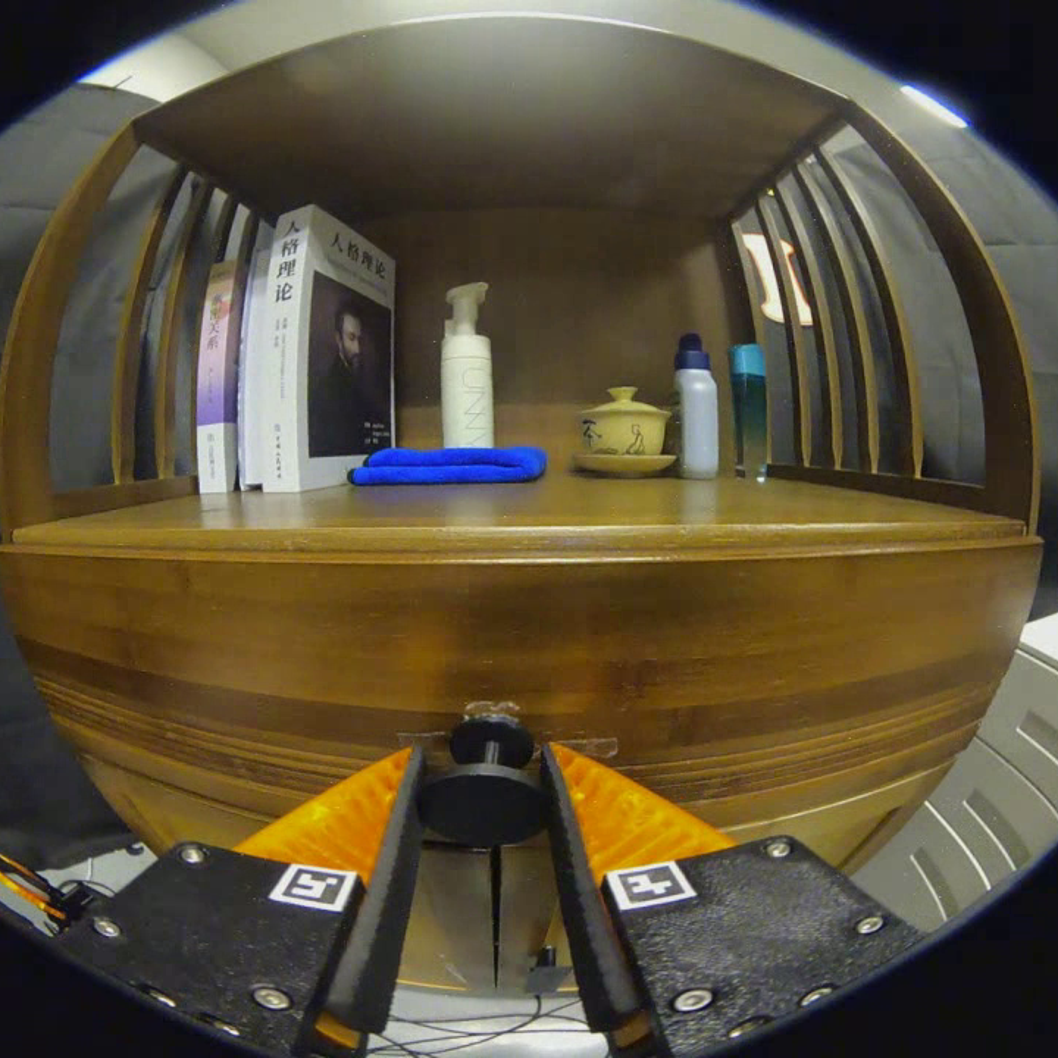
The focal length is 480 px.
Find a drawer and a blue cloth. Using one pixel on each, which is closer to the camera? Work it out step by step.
Drawer: pixel (498, 647), depth ≈ 14.0 cm
Blue cloth: pixel (450, 466), depth ≈ 34.1 cm
Compare the depths: 14.0 < 34.1
Answer: drawer
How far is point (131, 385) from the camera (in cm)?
25.7
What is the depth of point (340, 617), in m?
0.142
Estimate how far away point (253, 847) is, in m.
0.072
